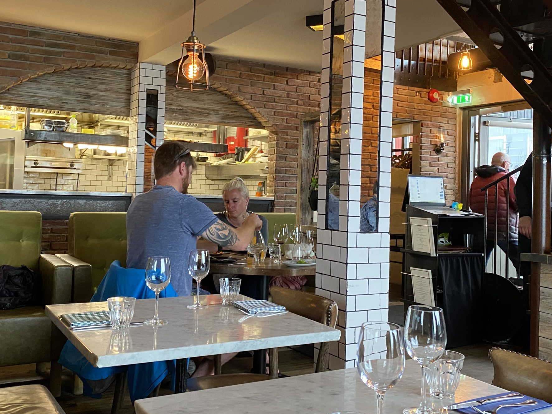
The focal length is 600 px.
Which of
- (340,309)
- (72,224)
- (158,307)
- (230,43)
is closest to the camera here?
(158,307)

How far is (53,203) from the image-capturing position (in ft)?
21.7

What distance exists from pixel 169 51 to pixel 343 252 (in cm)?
401

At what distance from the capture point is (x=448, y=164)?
9.00 meters

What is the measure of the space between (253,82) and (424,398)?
277 inches

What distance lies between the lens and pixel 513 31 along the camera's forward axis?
13.8 feet

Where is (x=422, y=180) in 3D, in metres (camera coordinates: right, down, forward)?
(1.39, -0.25, 5.64)

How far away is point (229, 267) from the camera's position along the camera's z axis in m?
3.62

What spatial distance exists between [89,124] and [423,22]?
5845 mm

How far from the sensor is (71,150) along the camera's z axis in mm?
9468

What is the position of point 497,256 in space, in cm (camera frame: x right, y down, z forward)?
(244, 54, 660)

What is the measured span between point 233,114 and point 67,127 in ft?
9.27

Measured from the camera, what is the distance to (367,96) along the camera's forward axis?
3531 millimetres

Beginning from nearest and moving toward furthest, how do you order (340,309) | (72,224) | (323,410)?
(323,410) < (340,309) < (72,224)

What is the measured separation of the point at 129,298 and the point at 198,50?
2.24 metres

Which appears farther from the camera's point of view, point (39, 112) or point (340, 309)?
point (39, 112)

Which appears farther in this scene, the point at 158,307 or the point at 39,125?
the point at 39,125

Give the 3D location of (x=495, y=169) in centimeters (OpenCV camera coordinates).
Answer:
(243, -41, 657)

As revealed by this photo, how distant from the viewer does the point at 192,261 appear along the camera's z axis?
239 centimetres

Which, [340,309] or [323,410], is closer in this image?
[323,410]

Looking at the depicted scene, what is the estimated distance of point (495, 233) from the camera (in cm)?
560

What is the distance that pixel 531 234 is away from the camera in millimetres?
4317

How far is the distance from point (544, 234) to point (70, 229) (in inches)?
147
